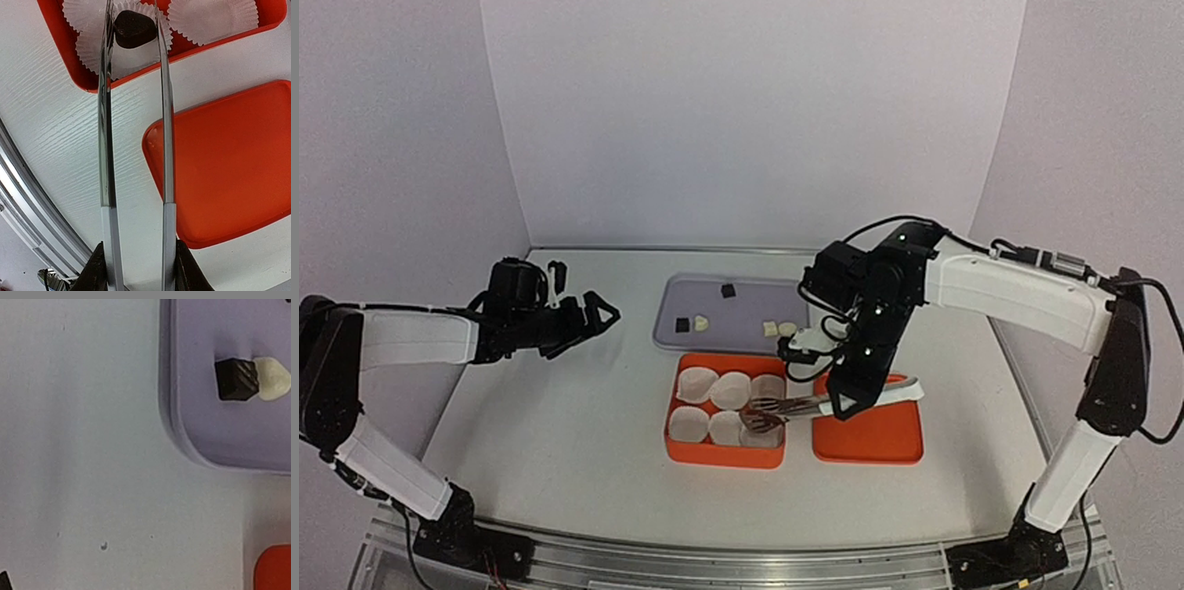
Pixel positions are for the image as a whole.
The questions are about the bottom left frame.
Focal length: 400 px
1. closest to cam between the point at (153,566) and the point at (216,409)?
The point at (153,566)
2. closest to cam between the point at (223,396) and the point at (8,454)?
The point at (8,454)
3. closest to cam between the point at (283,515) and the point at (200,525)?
The point at (200,525)
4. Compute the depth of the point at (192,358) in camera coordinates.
26.0 cm
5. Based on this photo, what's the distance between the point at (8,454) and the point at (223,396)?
14.5 cm
